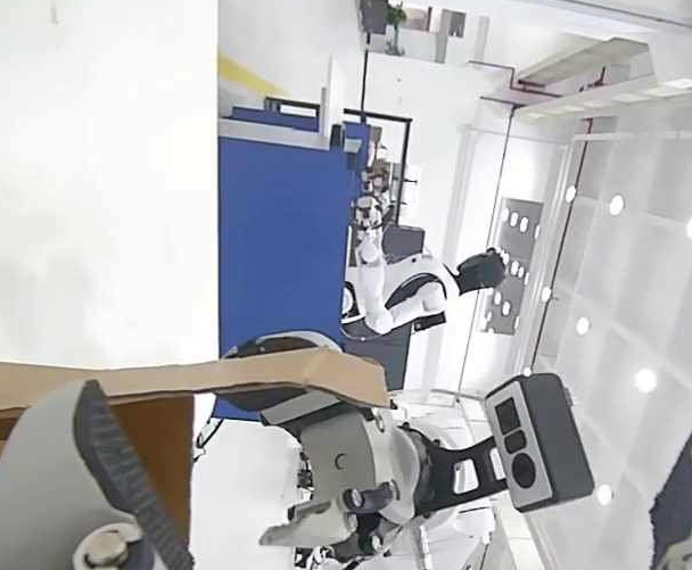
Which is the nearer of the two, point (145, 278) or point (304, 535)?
point (304, 535)

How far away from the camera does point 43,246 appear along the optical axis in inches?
12.32

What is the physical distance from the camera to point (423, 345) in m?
7.359

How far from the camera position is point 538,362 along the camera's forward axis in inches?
293.08

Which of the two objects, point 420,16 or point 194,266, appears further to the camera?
point 420,16

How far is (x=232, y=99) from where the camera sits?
3283 mm

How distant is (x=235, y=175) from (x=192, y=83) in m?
0.590

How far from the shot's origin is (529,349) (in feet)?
24.494

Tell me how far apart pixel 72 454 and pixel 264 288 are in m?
1.086

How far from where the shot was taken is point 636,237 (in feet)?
20.636

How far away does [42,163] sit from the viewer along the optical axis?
1.016 feet

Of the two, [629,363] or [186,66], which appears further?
[629,363]

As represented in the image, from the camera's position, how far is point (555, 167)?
753.5 centimetres

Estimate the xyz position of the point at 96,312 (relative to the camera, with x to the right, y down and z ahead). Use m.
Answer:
(-0.161, 0.018, 0.372)

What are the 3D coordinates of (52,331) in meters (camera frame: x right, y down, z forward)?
(-0.163, 0.026, 0.320)

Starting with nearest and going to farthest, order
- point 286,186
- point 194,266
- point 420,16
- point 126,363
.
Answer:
point 126,363 < point 194,266 < point 286,186 < point 420,16

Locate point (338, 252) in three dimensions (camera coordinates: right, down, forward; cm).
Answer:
(-1.3, -6.5, 115.1)

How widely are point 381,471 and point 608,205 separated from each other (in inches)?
292.94

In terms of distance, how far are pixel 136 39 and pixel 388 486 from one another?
338mm

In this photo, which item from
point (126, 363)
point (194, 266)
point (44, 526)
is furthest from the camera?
point (194, 266)

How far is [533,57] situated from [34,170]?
808.6 centimetres

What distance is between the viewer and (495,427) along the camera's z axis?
0.901ft
